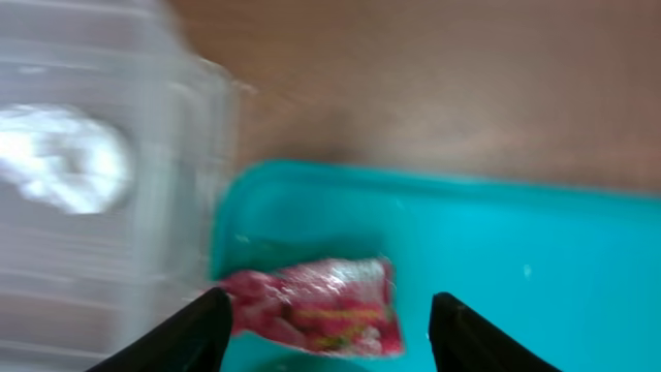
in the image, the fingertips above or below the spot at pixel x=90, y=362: Above
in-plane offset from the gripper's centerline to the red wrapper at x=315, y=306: 10 mm to the left, then 100 mm down
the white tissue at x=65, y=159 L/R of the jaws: Left
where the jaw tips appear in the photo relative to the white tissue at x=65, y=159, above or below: Below
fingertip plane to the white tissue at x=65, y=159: 119 mm
